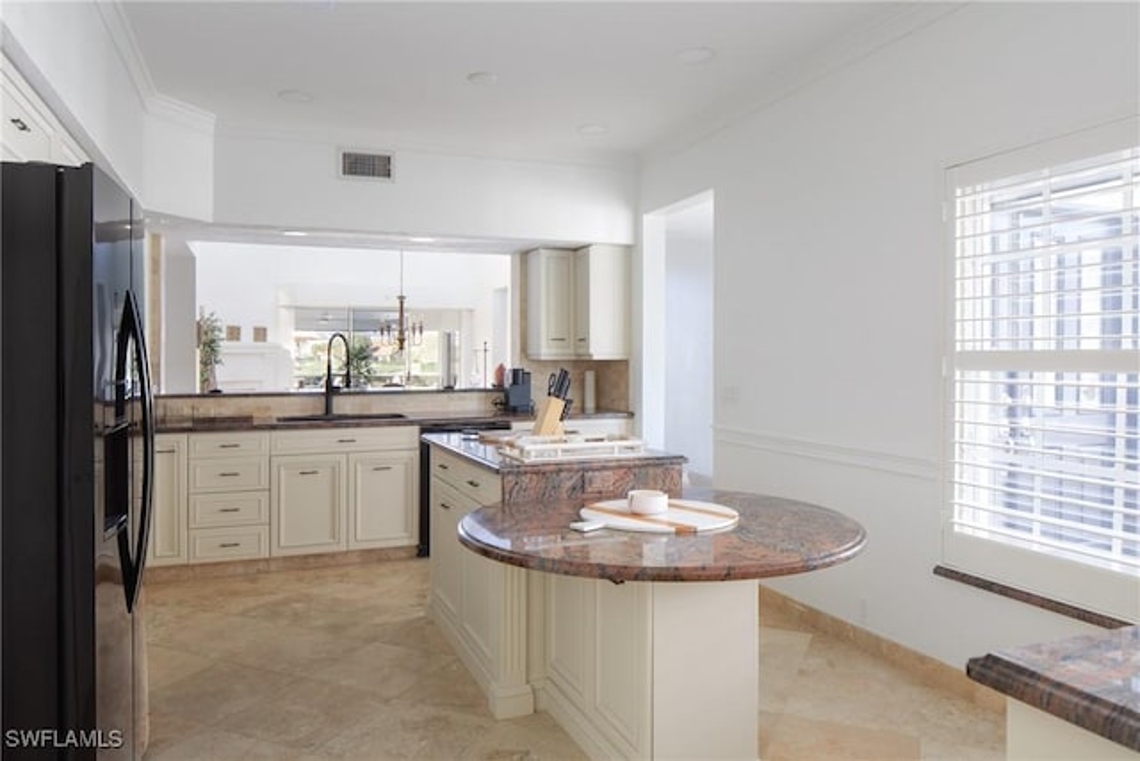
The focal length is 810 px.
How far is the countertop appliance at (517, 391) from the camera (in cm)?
578.1
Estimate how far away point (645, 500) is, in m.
2.342
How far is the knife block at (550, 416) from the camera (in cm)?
320.9
